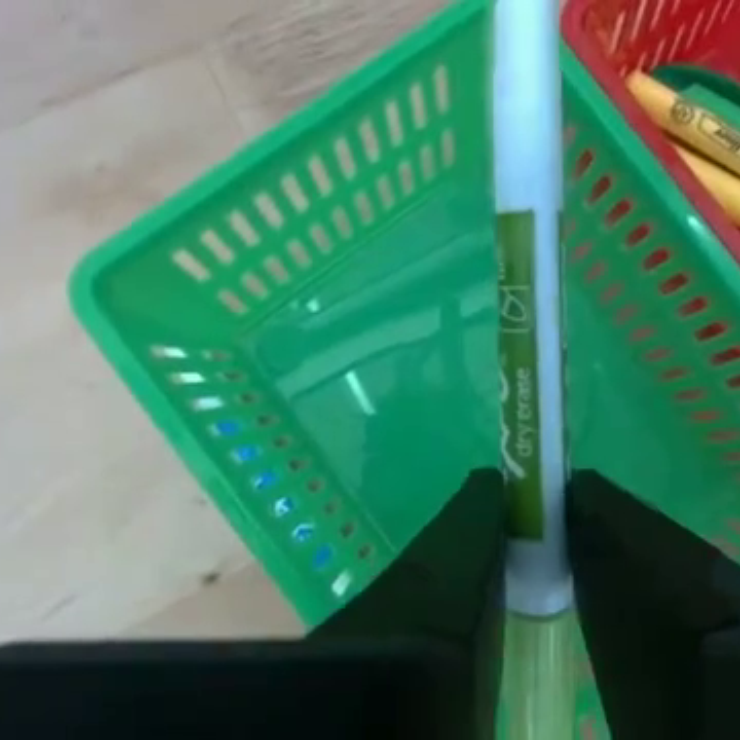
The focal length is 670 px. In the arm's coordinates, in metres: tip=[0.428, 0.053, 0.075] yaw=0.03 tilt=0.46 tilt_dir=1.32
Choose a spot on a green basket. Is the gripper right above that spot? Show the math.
Green basket: at (422, 391)
Going straight down, the gripper lands at: (527, 492)
Offset right in the image ≈ -0.013 m
Offset up in the image ≈ 0.021 m
Image right, in the arm's axes = (cos(yaw), sin(yaw)) = (cos(0.03), sin(0.03)) = (1.000, 0.030)
Image up, in the arm's axes = (-sin(yaw), cos(yaw)) = (-0.030, 1.000)
Move = offset right × image right + offset up × image up = -0.013 × (1.000, 0.030) + 0.021 × (-0.030, 1.000) = (-0.014, 0.021) m
Goal = tip + move = (0.428, 0.053) + (-0.014, 0.021) = (0.414, 0.074) m
Distance to move = √((-0.014)² + 0.021²) = 0.025 m
Lined up (within 0.02 m)? 0.025 ≥ 0.02, so no
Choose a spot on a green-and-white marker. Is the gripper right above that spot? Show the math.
Green-and-white marker: at (523, 331)
Going straight down, the gripper lands at: (527, 492)
Offset right in the image ≈ -0.004 m
Offset up in the image ≈ 0.024 m
Image right, in the arm's axes = (cos(yaw), sin(yaw)) = (cos(0.03), sin(0.03)) = (1.000, 0.030)
Image up, in the arm's axes = (-sin(yaw), cos(yaw)) = (-0.030, 1.000)
Move = offset right × image right + offset up × image up = -0.004 × (1.000, 0.030) + 0.024 × (-0.030, 1.000) = (-0.005, 0.024) m
Goal = tip + move = (0.428, 0.053) + (-0.005, 0.024) = (0.423, 0.077) m
Distance to move = √((-0.005)² + 0.024²) = 0.025 m
Lined up (within 0.02 m)? 0.025 ≥ 0.02, so no
